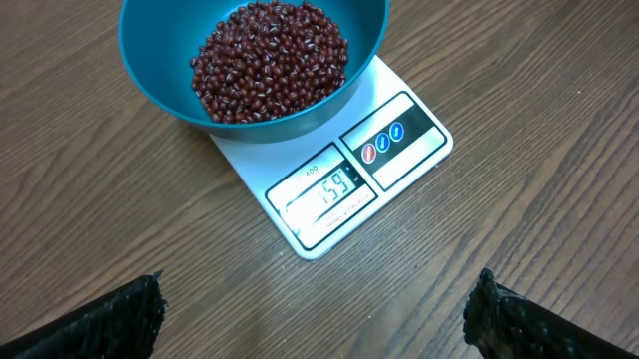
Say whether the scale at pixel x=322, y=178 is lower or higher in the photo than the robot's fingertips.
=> higher
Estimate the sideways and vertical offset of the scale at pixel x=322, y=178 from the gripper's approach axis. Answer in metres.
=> right 0.002 metres and down 0.035 metres
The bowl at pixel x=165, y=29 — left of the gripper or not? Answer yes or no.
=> yes
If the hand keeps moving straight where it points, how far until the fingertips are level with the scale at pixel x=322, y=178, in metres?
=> 0.152 metres
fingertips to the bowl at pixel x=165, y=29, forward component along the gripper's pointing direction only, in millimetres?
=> 186 millimetres
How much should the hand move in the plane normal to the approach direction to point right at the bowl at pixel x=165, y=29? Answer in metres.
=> left 0.112 metres and up 0.068 metres
